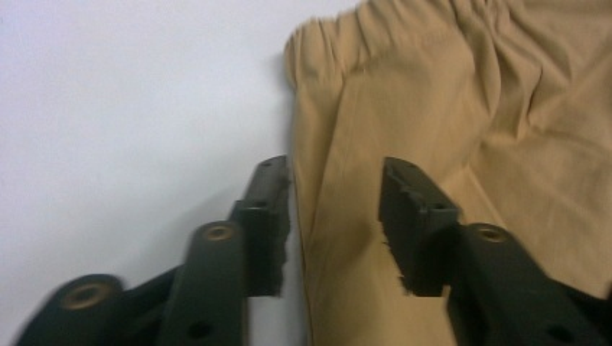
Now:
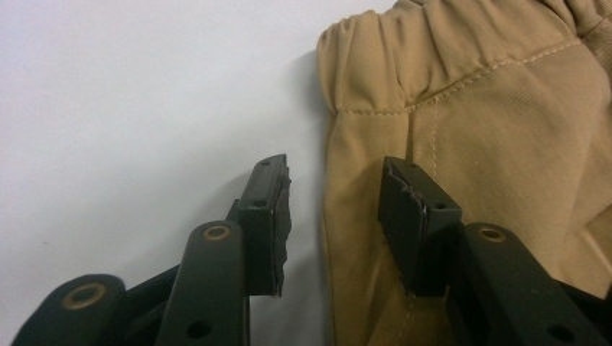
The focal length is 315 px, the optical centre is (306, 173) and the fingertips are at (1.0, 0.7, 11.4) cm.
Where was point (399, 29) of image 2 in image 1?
[336, 29]
